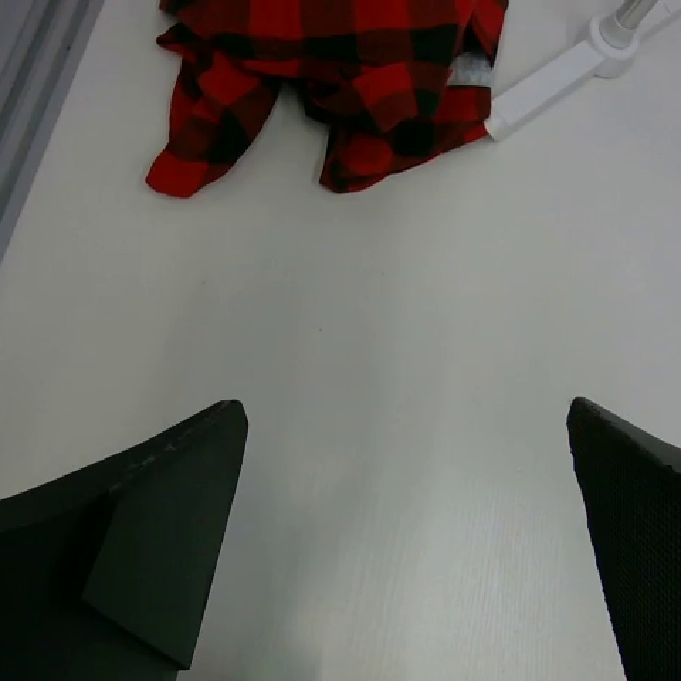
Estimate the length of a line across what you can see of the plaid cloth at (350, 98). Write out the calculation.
Real size ≈ 26.3 cm
Edges: (172, 98), (490, 98)
Apparent size = 490 − 172 = 318 px
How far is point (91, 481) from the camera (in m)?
0.090
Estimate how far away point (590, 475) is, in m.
0.130
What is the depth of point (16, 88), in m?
0.431
